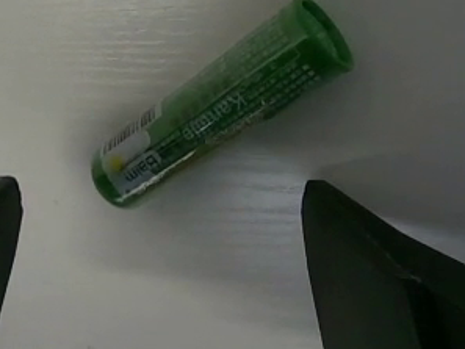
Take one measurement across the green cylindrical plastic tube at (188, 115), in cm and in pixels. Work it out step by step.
Real size: about 6.7 cm
Edge pixels: (93, 174), (336, 25)
Apparent size = sqrt((336 - 93)^2 + (174 - 25)^2) = 285 px
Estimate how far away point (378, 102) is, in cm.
13.7
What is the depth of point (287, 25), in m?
0.123
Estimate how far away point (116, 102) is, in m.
0.159
